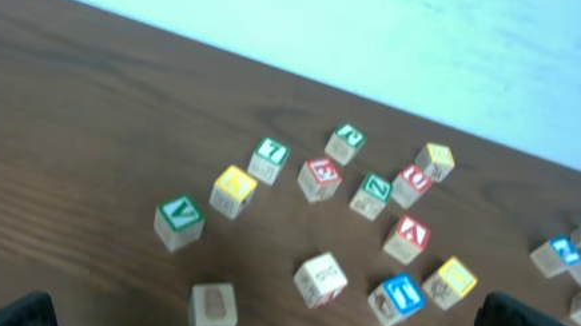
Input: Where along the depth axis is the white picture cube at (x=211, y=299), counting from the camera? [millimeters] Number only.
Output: 318
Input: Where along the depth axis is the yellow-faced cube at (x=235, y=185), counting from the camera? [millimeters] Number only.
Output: 393
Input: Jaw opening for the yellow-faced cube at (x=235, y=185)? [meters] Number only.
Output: 0.035
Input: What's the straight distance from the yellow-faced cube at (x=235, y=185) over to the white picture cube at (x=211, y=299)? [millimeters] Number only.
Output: 111
